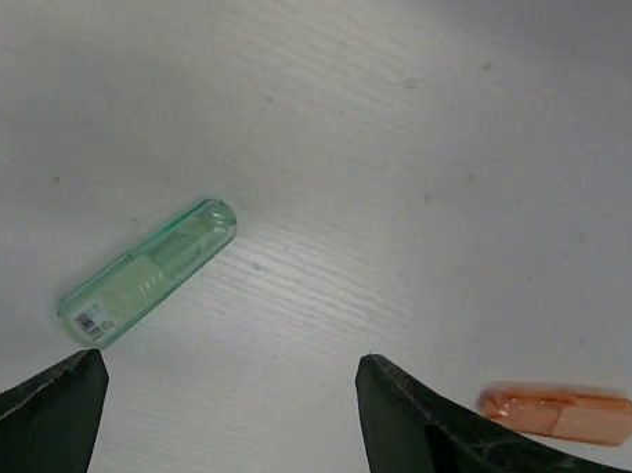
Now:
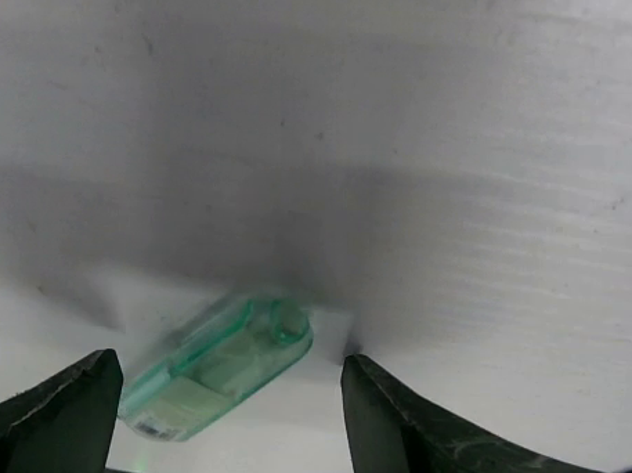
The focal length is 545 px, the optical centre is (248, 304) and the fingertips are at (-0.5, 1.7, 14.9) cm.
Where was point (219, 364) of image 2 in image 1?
[174, 240]
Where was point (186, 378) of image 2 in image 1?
[144, 256]
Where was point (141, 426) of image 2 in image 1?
[81, 318]
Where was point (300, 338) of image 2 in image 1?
[232, 224]
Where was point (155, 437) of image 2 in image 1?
[87, 333]
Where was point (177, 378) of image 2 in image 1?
[136, 258]
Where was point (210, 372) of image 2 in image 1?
[165, 249]
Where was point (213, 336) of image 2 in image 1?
[177, 217]
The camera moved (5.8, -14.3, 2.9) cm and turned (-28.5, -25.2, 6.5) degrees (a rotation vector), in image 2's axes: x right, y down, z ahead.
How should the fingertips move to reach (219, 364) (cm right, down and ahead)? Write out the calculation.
Same point in image 1: (174, 240)
Lens distortion: small
Without the rotation = (174, 240) rotated by (28.5, 25.2, -6.5) degrees = (408, -98)
Parallax in y = -98 - 364 = -462 px
Pixels from centre = -98 - 304 = -402 px
Depth = (focal length * move down - pixels from centre * move ahead) / parallax = (545 * (-14.3) - (-402) * 2.9) / (-462) = (-7793.5 - (-1165.8)) / (-462) = -6627.7 / (-462) = 14.3 cm
Right of the camera = (x - centre x) * depth / focal length = (219 - 248) * 14.3 / 545 = -0.8 cm
Down from the camera = (y - centre y) * depth / focal length = (364 - 304) * 14.3 / 545 = 1.6 cm
Offset = (right, down, depth) - fingertips = (-0.8, 1.6, 14.3) - (-0.5, 1.7, 14.9) = (-0.3, -0.1, -0.6) cm
Would the fingertips close on that exact spot? yes
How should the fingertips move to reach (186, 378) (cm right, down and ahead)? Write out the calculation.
Same point in image 1: (144, 256)
Lens distortion: small
Without the rotation = (144, 256) rotated by (28.5, 25.2, -6.5) degrees = (372, -64)
Parallax in y = -64 - 378 = -442 px
Pixels from centre = -64 - 304 = -368 px
Depth = (focal length * move down - pixels from centre * move ahead) / parallax = (545 * (-14.3) - (-368) * 2.9) / (-442) = (-7793.5 - (-1067.2)) / (-442) = -6726.3 / (-442) = 15.2 cm
Right of the camera = (x - centre x) * depth / focal length = (186 - 248) * 15.2 / 545 = -1.7 cm
Down from the camera = (y - centre y) * depth / focal length = (378 - 304) * 15.2 / 545 = 2.1 cm
Offset = (right, down, depth) - fingertips = (-1.7, 2.1, 15.2) - (-0.5, 1.7, 14.9) = (-1.2, 0.4, 0.3) cm
Would the fingertips close on that exact spot? yes
